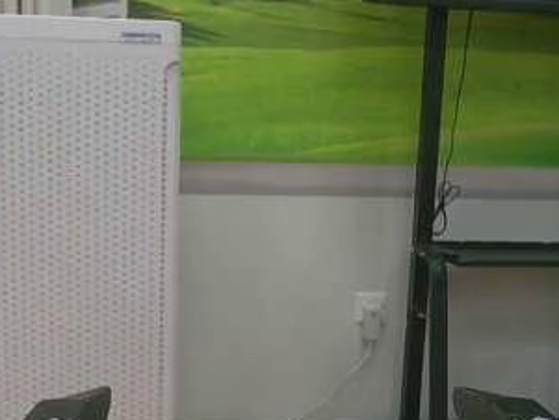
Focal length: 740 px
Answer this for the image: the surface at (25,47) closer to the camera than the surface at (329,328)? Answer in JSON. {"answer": true}
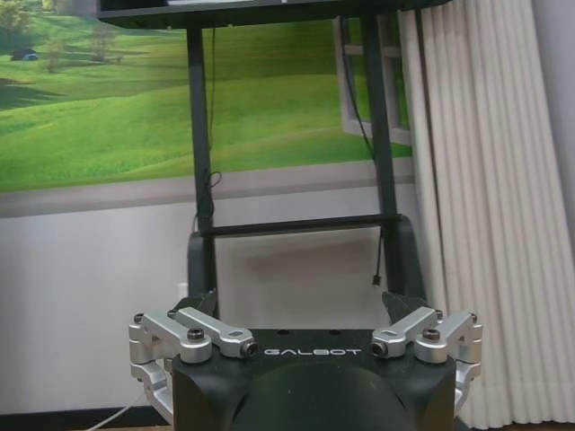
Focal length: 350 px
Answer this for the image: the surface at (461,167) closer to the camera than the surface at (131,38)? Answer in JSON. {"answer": true}
